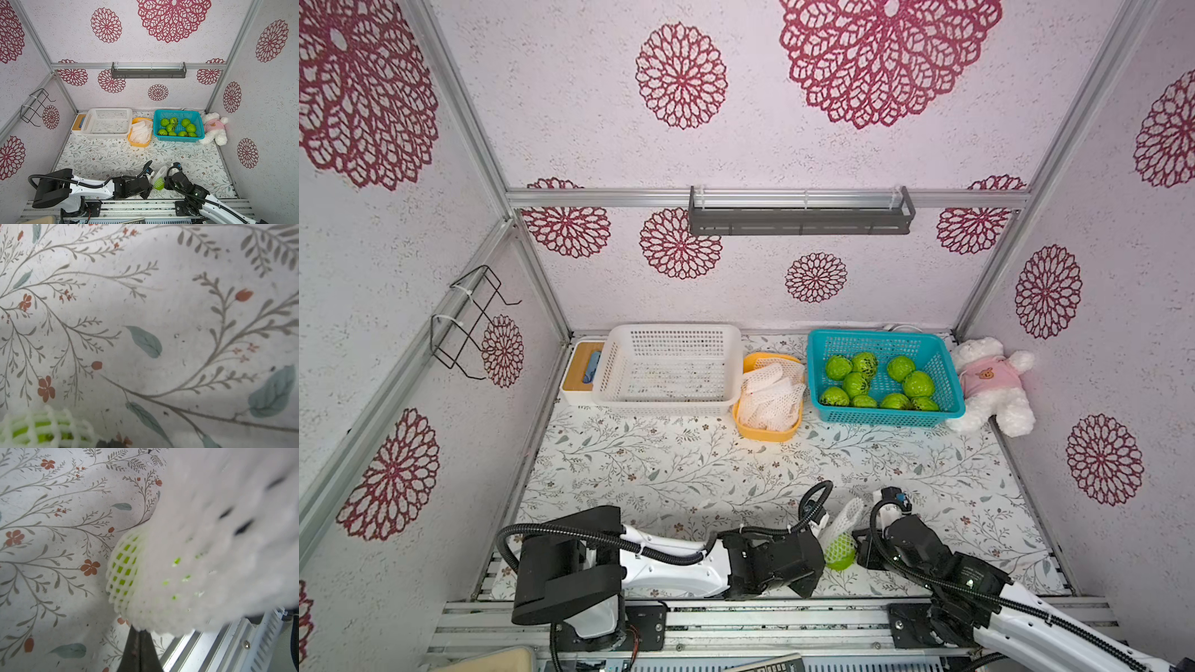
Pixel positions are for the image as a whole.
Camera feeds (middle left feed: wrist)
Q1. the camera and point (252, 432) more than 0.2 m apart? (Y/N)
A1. N

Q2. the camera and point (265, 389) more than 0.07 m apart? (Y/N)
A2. Y

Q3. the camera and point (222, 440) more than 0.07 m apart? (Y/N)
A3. Y

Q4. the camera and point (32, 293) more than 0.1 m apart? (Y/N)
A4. Y

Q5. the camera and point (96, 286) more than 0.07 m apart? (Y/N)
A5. Y

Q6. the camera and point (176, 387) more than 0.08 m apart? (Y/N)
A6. Y

